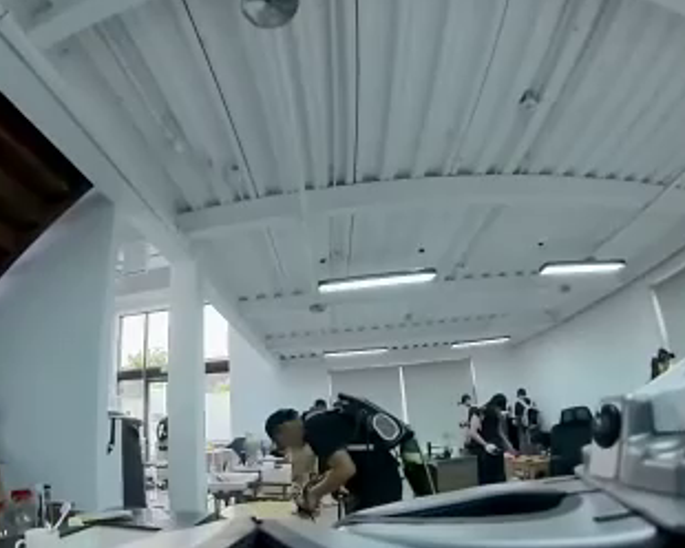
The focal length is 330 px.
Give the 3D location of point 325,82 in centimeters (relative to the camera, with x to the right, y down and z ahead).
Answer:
(-5.4, -108.6, 186.8)

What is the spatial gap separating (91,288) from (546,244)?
450.4cm

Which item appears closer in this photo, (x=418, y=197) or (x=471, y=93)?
(x=471, y=93)

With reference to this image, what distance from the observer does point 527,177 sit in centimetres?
280.0

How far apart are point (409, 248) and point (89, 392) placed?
323.5 cm

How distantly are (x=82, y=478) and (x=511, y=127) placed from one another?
344.5cm

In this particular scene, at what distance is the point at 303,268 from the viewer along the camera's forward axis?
376.4cm

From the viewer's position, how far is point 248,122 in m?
1.98

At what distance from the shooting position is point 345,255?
12.058 ft

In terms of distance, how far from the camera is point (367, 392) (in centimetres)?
498.8

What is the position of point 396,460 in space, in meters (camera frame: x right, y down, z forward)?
(0.324, 0.956, 1.605)

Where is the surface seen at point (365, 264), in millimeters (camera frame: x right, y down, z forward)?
(259, -113, 3849)

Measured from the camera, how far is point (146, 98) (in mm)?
1618

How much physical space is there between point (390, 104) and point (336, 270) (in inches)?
82.57

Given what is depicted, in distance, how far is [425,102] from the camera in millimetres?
2081

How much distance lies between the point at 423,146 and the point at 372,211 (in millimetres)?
592

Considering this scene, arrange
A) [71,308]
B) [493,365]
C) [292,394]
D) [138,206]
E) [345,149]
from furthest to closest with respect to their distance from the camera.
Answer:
[493,365] > [292,394] > [345,149] > [138,206] > [71,308]

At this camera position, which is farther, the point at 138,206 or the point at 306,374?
the point at 306,374

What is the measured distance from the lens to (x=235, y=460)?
3.72 metres

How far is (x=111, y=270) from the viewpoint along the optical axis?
176.0 cm

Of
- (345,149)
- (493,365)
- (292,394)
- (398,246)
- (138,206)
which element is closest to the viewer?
(138,206)

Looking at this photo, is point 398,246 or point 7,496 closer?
point 7,496

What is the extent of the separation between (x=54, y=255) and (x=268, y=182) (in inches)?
63.83
